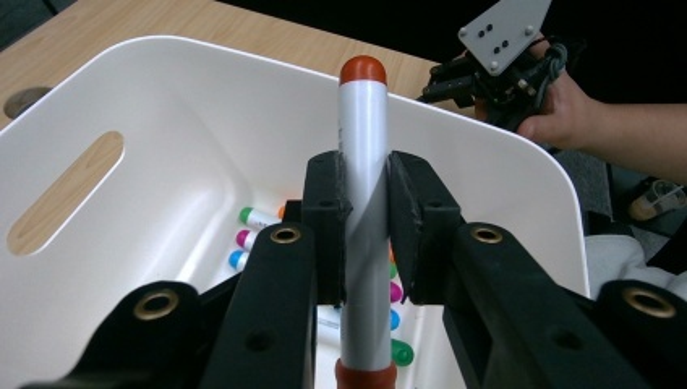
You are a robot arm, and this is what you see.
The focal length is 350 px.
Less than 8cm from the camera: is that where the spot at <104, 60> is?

Nope

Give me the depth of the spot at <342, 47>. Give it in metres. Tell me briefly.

Seen from the camera, the spot at <342, 47> lies at a depth of 0.446m.

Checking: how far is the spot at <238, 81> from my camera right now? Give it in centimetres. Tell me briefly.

In this image, the depth of the spot at <238, 81> is roughly 21.2cm.

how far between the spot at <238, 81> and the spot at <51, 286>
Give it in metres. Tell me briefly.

The vector from the spot at <238, 81> to the spot at <51, 286> has a length of 0.156m.

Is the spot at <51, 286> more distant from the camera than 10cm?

Yep

